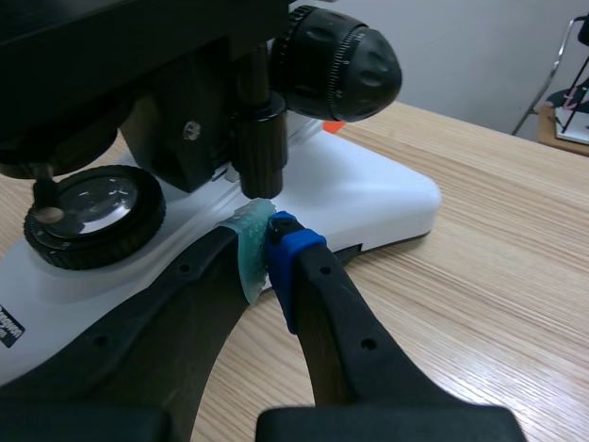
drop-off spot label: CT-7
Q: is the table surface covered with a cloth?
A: no, the wood-grain surface is bare.
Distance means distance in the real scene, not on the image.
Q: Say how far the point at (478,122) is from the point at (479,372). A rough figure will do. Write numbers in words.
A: One hundred nineteen centimetres.
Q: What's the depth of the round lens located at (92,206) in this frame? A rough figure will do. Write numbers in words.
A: Eighteen centimetres.
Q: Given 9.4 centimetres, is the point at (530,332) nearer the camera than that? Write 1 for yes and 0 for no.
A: 0
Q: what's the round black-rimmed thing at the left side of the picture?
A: it's a round glass lens in a ridged black ring, set on the white base.
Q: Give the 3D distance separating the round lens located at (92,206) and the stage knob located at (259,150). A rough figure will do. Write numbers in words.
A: Nine centimetres.
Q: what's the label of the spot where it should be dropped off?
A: CT-7
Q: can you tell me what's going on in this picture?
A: a dark two-fingered gripper with teal and blue tips is reaching toward a black and white device that looks like a microscope, on a light wood-grain table.
